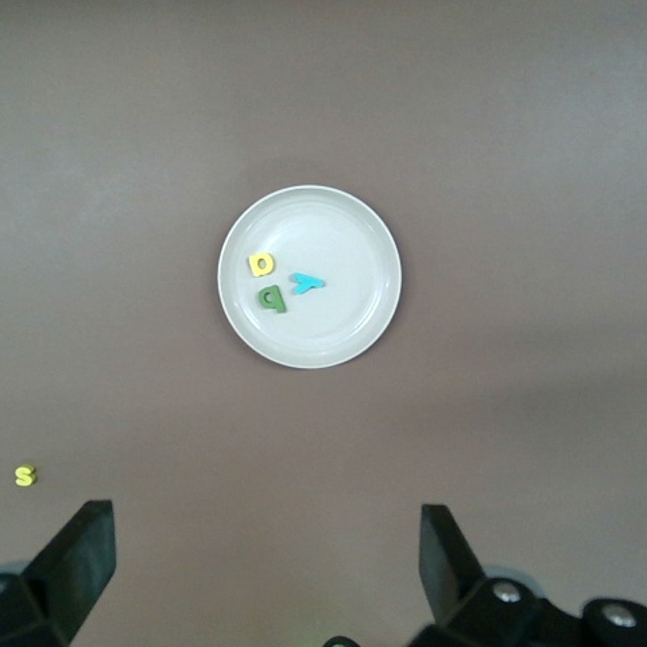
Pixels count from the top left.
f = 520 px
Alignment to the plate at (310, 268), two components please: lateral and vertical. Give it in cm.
2 to the right, 7 up
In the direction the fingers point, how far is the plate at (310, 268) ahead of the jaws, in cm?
43
